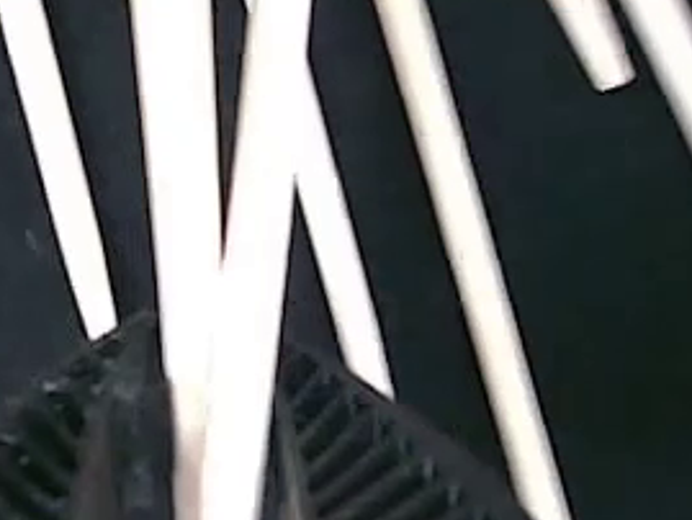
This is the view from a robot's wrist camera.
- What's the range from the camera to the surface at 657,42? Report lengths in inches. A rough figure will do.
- roughly 7 inches
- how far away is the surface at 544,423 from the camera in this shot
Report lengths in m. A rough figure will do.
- roughly 0.19 metres
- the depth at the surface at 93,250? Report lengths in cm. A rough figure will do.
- roughly 17 centimetres
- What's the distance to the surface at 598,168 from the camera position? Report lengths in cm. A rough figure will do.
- roughly 18 centimetres
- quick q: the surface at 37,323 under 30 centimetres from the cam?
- yes
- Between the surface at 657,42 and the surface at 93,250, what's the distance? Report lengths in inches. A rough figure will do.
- roughly 3 inches
